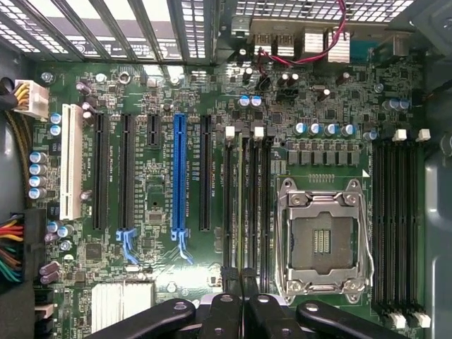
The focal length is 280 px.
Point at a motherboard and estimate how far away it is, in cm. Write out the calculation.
Pixel: (192, 174)
Opposite edges: (34, 198), (422, 197)
Apparent span = √((422 - 34)² + (198 - 197)²) = 388 px
Real span ≈ 31.5 cm
Distance = focal length · real span / apparent span = 280 · 31.5 / 388 = 22.7 cm
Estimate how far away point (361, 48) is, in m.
0.227
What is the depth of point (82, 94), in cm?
22.1
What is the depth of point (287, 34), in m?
0.212
